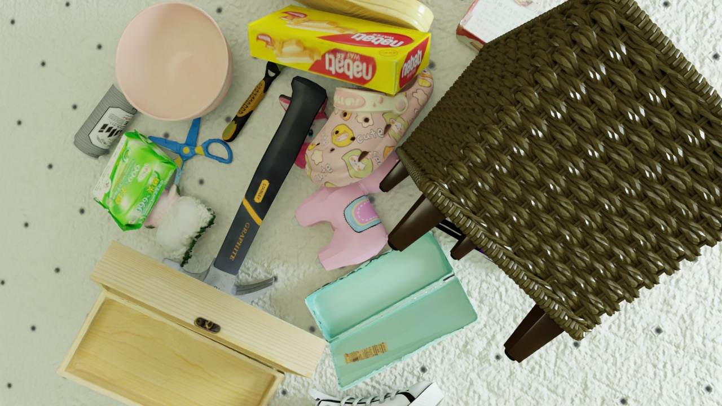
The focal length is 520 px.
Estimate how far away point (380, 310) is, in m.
0.608
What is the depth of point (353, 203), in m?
0.604
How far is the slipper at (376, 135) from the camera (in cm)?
59.8
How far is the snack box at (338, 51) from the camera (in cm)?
60.8
